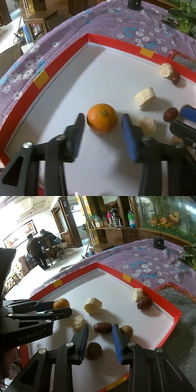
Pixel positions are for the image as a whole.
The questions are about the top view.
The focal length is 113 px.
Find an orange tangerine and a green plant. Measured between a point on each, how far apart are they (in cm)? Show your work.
Orange tangerine: at (102, 118), depth ≈ 10.3 cm
Green plant: at (185, 24), depth ≈ 28.7 cm
Difference across the image ≈ 41.9 cm
Depth difference = 28.7 − 10.3 = 18.4 cm
Distance = √(difference across the image² + depth difference²) = √(41.9² + 18.4²) = 45.8 cm
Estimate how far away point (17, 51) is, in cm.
59.9
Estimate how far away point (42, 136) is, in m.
0.12
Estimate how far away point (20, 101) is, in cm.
11.6
